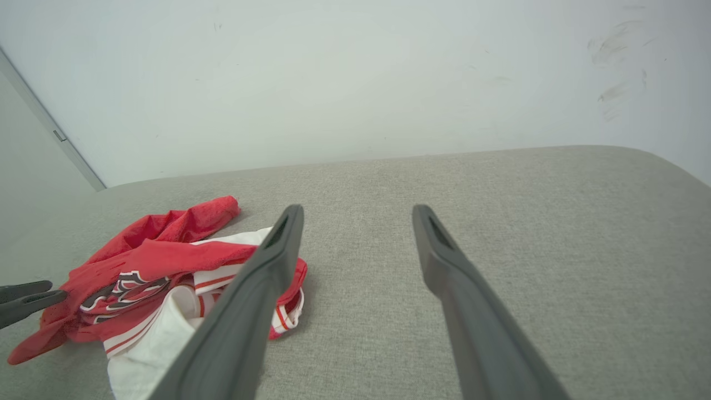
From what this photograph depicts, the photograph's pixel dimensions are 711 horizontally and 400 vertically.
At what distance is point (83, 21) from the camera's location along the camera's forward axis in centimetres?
59.0

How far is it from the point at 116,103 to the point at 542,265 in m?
0.973

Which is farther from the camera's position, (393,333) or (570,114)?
(570,114)

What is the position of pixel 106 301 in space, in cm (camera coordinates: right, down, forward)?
(-21.2, 9.1, 22.3)

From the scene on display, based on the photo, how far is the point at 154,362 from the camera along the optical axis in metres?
0.201

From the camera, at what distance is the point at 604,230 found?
0.818 feet

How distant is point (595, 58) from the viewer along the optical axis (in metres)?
0.468

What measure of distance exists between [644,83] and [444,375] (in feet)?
2.138

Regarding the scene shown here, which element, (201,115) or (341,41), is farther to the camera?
(201,115)

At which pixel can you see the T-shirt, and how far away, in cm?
(166,249), 22.0 cm

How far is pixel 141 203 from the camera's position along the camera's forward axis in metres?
0.477

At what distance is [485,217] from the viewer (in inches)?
11.31

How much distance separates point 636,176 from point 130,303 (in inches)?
21.68

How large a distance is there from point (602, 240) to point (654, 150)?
50.8cm

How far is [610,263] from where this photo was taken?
0.725ft

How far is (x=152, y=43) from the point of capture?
0.593 metres

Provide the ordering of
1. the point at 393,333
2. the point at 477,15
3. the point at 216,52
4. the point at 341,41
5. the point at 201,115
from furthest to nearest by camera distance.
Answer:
the point at 201,115 → the point at 216,52 → the point at 341,41 → the point at 477,15 → the point at 393,333

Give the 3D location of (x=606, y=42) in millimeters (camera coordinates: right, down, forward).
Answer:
(444, -270, 452)
